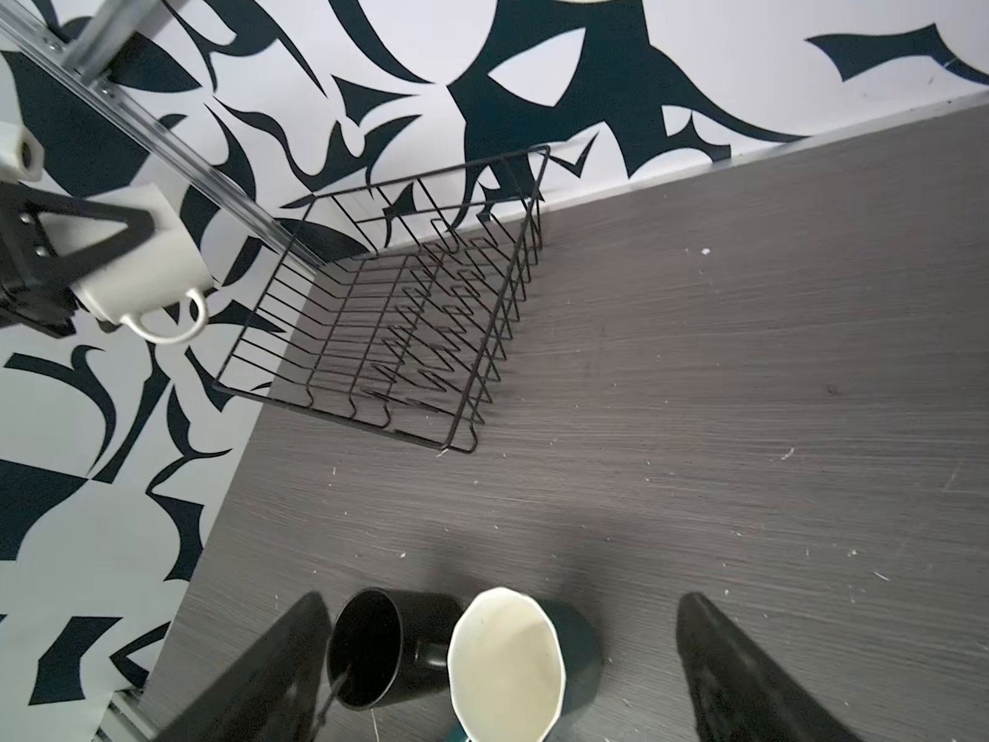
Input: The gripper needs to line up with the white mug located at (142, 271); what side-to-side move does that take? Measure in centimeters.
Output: 27.9 cm to the left
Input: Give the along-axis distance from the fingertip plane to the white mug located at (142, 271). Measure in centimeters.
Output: 24.4 cm
